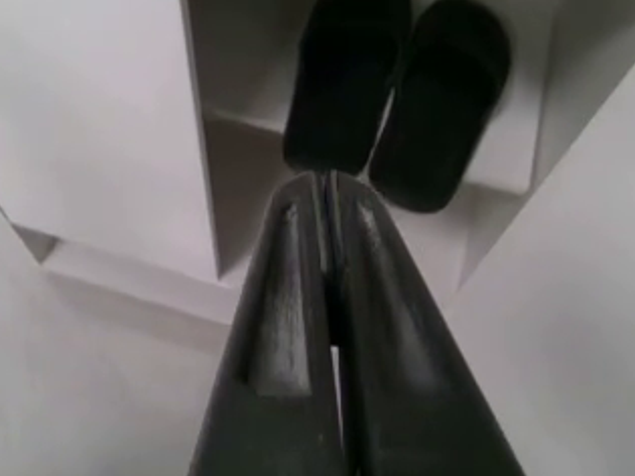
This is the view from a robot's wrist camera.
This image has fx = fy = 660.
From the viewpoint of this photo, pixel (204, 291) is 0.916m away.
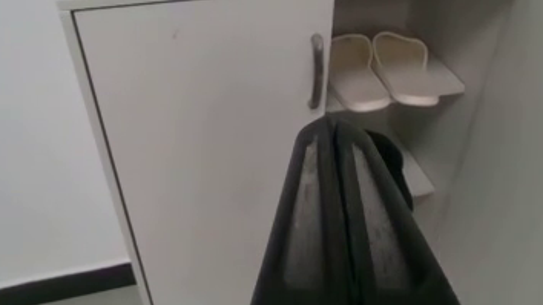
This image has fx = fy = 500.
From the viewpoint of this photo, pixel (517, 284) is 0.744m away.
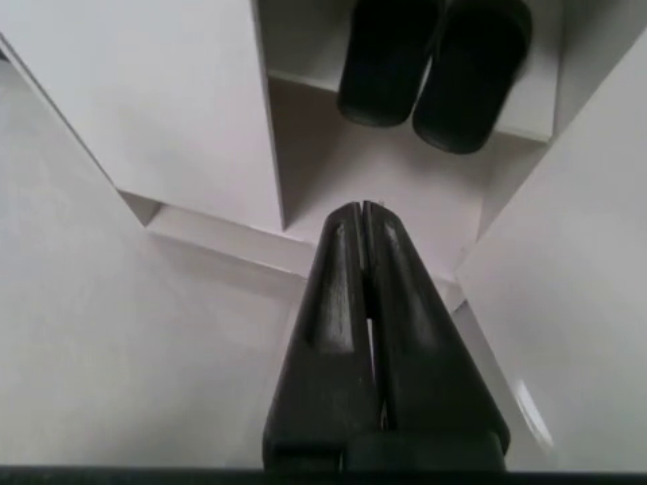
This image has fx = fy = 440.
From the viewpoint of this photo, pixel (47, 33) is 0.421m away.
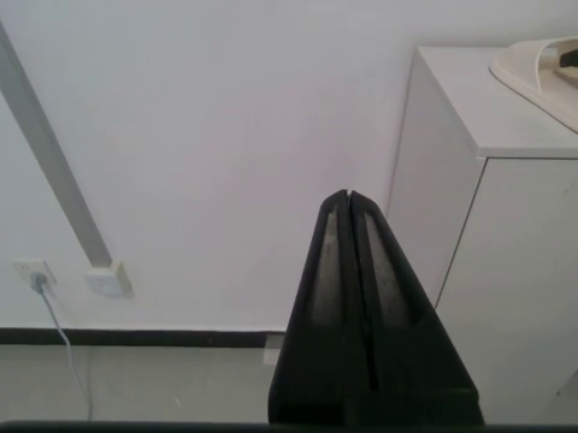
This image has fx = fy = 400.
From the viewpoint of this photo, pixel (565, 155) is 0.340m away.
